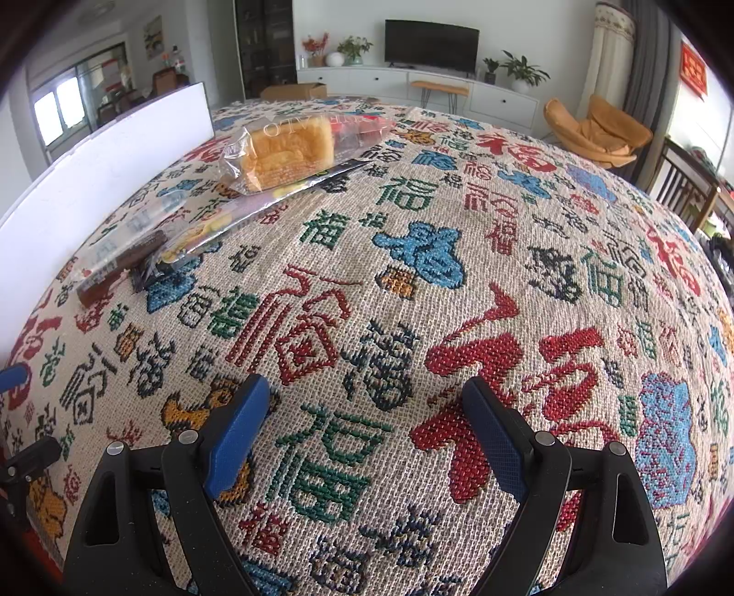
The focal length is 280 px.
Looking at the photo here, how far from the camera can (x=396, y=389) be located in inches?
4.61

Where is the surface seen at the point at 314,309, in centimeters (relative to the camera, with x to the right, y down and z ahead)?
(-2.5, 0.3, 14.3)

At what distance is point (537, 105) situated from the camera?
164.3 centimetres

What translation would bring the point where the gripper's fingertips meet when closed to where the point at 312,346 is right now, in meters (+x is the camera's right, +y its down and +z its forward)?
(-0.025, -0.017, 0.000)

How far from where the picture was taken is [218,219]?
171 mm

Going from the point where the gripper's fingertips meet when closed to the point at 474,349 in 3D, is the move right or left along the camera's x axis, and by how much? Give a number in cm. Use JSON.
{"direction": "right", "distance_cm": 5.3}

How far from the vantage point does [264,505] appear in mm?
83

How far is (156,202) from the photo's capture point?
0.677 ft

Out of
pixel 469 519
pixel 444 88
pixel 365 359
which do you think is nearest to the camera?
pixel 469 519

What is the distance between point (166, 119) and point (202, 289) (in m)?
0.301

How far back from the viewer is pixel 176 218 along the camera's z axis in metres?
0.204

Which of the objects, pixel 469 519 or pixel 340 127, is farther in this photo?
pixel 340 127

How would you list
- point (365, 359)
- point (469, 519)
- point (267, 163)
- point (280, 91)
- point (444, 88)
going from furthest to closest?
point (280, 91) → point (444, 88) → point (267, 163) → point (365, 359) → point (469, 519)

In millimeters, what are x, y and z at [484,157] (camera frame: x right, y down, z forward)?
(137, -166, 269)

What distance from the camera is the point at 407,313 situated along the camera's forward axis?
140mm

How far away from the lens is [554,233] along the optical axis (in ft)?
0.576

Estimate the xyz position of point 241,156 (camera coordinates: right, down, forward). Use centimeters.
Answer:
(-8.2, -10.0, 16.0)

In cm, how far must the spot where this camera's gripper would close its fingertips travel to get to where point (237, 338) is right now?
6.7

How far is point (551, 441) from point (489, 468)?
42mm

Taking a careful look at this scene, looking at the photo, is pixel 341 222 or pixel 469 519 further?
pixel 341 222

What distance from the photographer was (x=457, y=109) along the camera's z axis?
1.980 meters

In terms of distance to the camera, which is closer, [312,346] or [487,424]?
[487,424]

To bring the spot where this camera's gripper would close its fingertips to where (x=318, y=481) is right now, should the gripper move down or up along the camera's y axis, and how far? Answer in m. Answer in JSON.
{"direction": "down", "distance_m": 0.031}

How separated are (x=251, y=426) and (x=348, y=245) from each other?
0.395 feet

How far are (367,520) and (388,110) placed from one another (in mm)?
506

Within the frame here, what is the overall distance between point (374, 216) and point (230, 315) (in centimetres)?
11.6

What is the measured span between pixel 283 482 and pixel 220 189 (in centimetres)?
24.9
